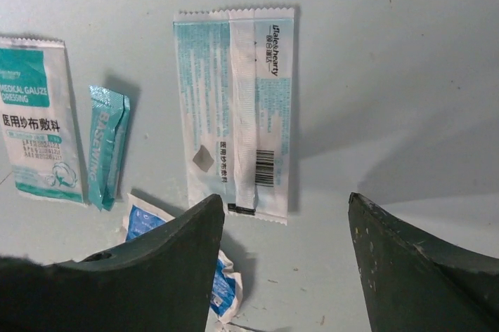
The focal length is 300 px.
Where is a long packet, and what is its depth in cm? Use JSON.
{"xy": [26, 62], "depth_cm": 17.3}
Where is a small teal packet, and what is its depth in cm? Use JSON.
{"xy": [111, 107], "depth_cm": 16.6}
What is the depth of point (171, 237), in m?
0.09
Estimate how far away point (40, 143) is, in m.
0.19
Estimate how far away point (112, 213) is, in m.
0.19
